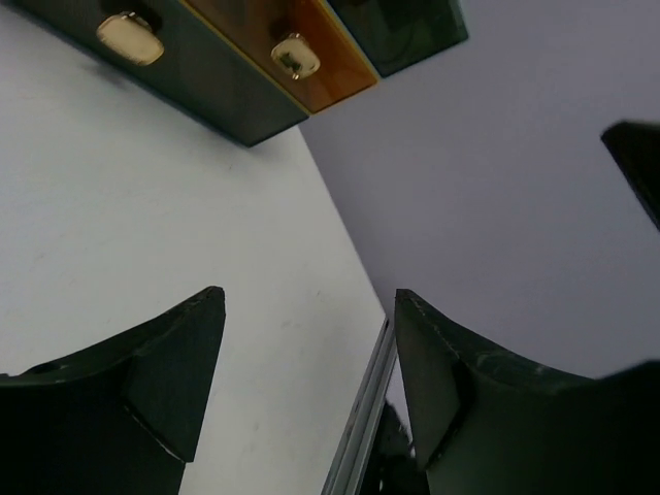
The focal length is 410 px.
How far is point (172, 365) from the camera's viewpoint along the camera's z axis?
9.9 cm

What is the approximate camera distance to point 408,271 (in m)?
0.66

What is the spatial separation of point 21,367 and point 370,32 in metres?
0.31

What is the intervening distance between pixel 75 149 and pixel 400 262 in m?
0.50

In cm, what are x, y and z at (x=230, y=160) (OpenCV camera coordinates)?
(-9.1, -9.0, 40.0)

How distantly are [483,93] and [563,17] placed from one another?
0.11 metres

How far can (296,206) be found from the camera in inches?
19.29

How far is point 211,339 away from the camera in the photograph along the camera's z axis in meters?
0.13

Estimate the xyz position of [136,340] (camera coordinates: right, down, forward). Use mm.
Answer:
(-43, 21, 93)

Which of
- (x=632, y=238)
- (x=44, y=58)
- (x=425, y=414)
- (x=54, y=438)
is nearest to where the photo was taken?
(x=54, y=438)

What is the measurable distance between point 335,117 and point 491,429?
571 millimetres

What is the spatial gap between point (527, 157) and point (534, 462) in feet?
1.84

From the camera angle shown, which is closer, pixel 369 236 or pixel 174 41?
pixel 174 41

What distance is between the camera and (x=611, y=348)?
0.61 meters

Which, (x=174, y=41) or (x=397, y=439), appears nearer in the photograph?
(x=174, y=41)

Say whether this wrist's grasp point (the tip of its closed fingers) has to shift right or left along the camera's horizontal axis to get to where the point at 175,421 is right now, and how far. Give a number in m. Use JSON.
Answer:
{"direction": "left", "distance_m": 0.031}

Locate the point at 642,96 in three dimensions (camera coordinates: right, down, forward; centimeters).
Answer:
(37.5, -18.1, 46.8)

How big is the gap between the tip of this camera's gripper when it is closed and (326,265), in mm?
366

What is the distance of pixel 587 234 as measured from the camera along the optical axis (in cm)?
55.3

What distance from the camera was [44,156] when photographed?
0.24 meters

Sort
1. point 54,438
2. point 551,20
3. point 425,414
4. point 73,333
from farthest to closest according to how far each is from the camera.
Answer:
1. point 551,20
2. point 73,333
3. point 425,414
4. point 54,438

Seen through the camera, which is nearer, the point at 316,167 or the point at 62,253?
the point at 62,253

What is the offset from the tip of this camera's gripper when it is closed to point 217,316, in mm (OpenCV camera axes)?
(-31, 5, -11)

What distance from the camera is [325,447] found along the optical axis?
1.317 ft

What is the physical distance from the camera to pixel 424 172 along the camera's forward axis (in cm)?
58.5

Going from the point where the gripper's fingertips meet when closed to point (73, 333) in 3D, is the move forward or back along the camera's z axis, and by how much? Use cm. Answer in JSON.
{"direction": "forward", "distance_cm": 7.6}

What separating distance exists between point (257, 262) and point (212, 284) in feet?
0.22
